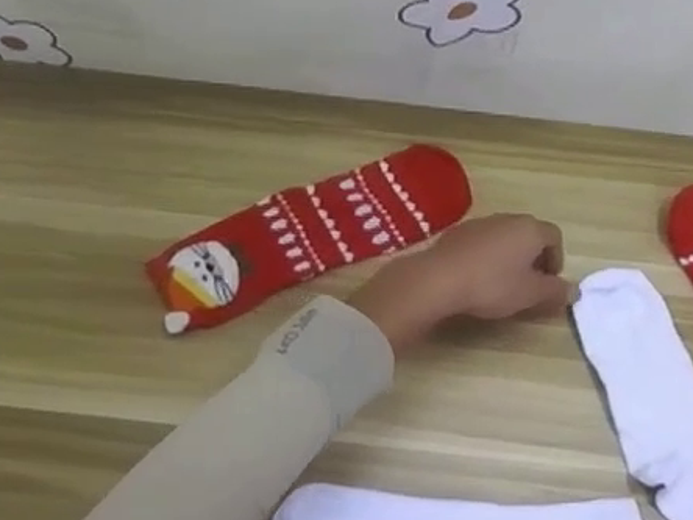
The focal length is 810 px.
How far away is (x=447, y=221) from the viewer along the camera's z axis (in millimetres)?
662

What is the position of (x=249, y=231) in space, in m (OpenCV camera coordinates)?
(-0.077, -0.022, 0.651)

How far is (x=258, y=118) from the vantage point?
70.2cm

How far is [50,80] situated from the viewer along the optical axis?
0.719m

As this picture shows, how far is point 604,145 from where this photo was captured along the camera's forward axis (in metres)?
0.705

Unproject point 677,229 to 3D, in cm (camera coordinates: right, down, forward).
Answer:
(27.4, -2.5, 66.5)

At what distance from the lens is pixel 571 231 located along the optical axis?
66.2cm

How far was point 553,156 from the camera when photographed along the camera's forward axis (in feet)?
2.276

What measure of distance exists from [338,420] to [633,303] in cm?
28.1

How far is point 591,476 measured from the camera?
575 millimetres

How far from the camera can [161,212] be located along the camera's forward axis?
66.7 cm

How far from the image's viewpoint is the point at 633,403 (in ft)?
1.948

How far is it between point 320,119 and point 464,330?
22.4 cm

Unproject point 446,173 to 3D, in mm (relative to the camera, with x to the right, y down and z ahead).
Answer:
(84, -72, 680)
